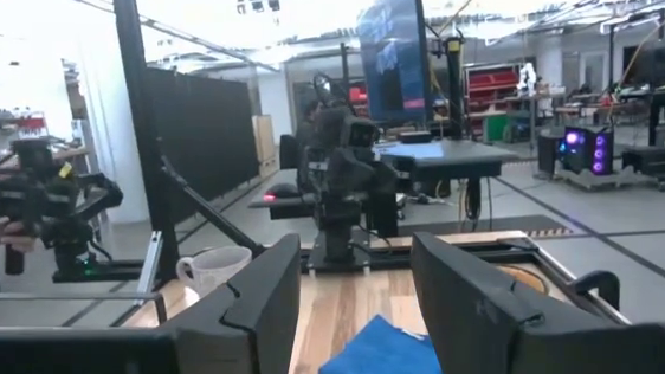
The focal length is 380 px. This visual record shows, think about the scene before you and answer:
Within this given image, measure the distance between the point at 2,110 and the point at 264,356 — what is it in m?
4.96

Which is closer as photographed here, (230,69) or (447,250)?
(447,250)

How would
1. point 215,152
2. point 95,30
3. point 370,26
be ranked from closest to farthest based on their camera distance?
point 370,26 → point 95,30 → point 215,152

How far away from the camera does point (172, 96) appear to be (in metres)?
3.59

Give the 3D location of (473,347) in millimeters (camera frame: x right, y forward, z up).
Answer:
(29, 80, -33)

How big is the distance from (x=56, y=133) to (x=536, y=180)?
18.165 feet

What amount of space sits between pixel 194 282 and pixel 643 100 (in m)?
5.34

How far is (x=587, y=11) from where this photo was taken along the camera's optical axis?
16.310 ft

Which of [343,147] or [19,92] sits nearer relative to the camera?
[343,147]

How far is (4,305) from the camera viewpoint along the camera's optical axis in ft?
1.20

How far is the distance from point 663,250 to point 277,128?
397.4 centimetres

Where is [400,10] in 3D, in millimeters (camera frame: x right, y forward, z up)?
(189, 1065, 492)

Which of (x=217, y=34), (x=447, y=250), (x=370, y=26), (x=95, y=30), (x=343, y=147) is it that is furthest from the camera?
(x=217, y=34)

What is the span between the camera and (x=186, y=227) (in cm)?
368.2

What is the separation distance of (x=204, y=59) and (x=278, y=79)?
0.95m

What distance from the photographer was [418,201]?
4083 mm

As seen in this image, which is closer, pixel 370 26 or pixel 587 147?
pixel 370 26

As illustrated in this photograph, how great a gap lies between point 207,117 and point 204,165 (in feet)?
1.73

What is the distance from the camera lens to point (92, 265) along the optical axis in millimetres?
856

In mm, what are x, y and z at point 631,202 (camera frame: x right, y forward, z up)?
(2851, 3742, -152)

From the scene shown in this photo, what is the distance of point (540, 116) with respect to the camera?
5413 millimetres

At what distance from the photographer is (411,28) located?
3.323 feet

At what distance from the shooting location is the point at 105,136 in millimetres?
3656
